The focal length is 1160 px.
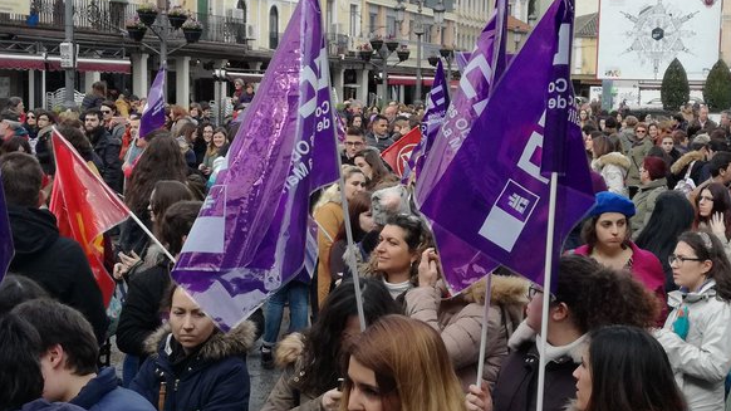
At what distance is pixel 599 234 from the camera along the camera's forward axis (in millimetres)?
5801

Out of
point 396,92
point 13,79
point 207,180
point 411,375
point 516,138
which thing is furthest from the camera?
point 396,92

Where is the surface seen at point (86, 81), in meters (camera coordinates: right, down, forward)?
(-7.75, -3.46, 33.24)

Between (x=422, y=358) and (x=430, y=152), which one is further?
(x=430, y=152)

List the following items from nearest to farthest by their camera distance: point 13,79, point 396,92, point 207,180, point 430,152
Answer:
point 430,152, point 207,180, point 13,79, point 396,92

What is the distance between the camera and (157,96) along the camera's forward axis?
11.3m

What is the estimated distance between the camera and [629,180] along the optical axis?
1154cm

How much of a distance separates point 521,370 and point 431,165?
3.69 feet

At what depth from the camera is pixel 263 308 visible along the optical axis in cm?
881

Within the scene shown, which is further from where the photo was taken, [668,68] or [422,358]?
[668,68]

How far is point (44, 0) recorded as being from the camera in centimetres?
3211

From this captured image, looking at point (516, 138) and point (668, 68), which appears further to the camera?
point (668, 68)

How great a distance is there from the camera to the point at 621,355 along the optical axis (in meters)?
3.22

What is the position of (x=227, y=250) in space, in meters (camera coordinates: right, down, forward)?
(-0.50, 0.17, 4.32)

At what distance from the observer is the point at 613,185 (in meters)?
9.33

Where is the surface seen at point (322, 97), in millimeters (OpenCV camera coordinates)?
(-165, -419, 4541)

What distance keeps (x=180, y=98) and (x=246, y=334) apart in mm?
35663

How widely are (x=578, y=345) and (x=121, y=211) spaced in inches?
142

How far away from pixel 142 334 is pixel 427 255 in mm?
1354

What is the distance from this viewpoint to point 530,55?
4004 millimetres

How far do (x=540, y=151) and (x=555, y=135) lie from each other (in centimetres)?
11

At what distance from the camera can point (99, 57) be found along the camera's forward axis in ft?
110

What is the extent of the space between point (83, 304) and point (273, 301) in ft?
10.4
